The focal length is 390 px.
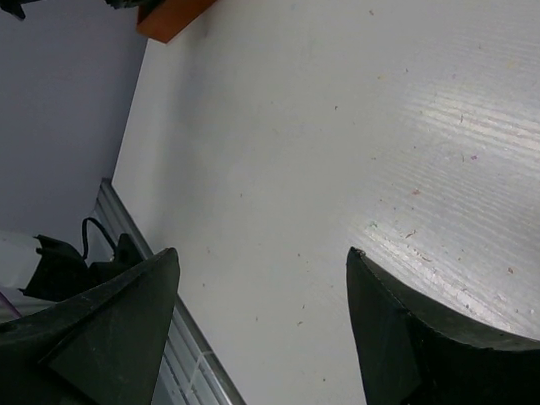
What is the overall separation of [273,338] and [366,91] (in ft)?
0.73

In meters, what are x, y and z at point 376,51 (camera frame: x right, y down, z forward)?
(0.080, -0.113, 0.293)

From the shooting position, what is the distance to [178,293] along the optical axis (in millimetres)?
498

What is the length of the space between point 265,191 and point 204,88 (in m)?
0.20

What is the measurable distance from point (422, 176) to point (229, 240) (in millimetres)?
228

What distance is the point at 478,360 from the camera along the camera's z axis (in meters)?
0.05

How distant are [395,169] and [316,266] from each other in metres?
0.10

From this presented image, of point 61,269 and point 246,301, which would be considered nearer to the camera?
point 246,301

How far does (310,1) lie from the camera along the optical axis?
0.36m

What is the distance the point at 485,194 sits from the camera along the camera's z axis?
8.67 inches

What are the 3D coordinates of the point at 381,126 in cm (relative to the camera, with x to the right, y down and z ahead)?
(8.0, -5.5, 28.2)

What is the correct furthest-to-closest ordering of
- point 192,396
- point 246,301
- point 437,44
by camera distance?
point 192,396, point 246,301, point 437,44

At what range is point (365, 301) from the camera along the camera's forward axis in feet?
0.37

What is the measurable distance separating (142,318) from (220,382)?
333mm

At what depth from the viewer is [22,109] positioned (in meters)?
0.67

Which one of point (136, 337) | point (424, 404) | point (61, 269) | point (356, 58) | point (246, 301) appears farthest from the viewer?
point (61, 269)

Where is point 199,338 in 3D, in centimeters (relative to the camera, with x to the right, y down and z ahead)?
(-8.1, 15.6, 44.7)

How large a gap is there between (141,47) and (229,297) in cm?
53.6

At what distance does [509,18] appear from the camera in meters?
0.22

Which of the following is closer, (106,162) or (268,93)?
(268,93)

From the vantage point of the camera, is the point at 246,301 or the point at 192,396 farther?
the point at 192,396

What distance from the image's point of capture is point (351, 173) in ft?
0.98

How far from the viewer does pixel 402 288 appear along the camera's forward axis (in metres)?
0.10
